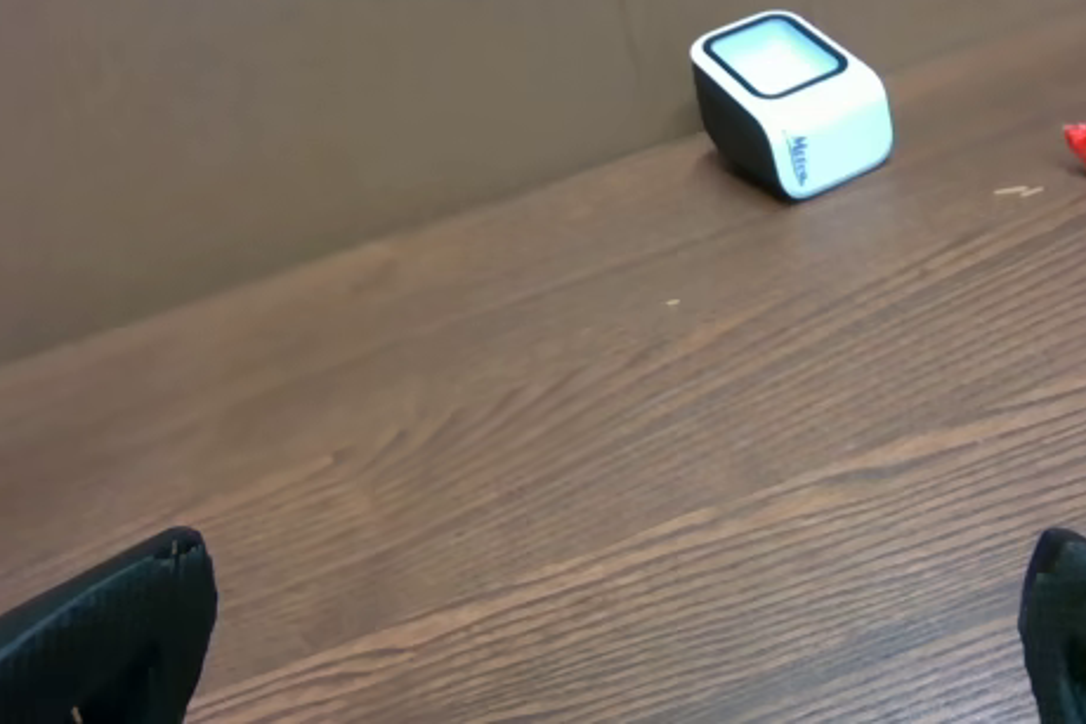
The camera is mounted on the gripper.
Q: Set the gripper width for the small white barcode scanner seen at x=794, y=102: how wide is it, in centimeters? Answer in a sentence.
A: Width-wise, the small white barcode scanner seen at x=794, y=102 comes in at 11.3 centimetres.
Q: Estimate depth: the small white barcode scanner seen at x=794, y=102. Report lengths in centimeters. Answer in a sentence.
A: The picture puts the small white barcode scanner seen at x=794, y=102 at a depth of 47.5 centimetres.
